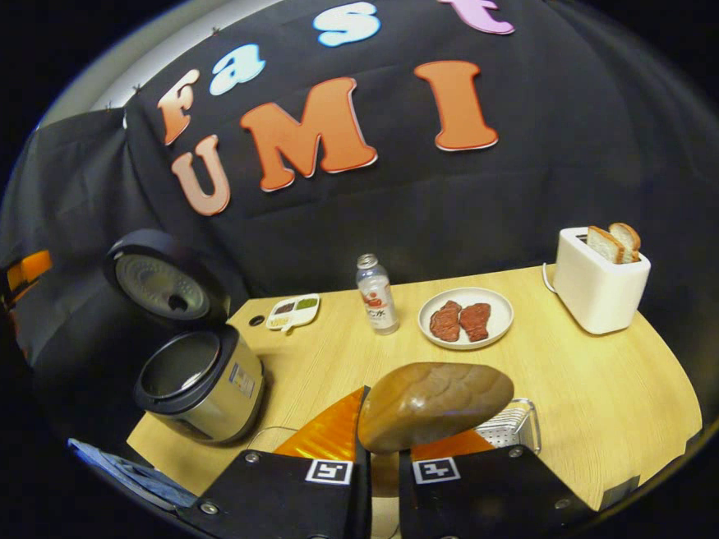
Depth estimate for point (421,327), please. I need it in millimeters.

Close to 523 mm.

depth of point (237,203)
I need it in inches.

30 in or so.

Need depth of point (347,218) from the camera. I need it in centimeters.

I'd estimate 72 cm.

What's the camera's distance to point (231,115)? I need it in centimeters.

Approximately 60 cm.

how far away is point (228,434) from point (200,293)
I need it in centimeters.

I get 26 cm.

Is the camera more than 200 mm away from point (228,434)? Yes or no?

Yes

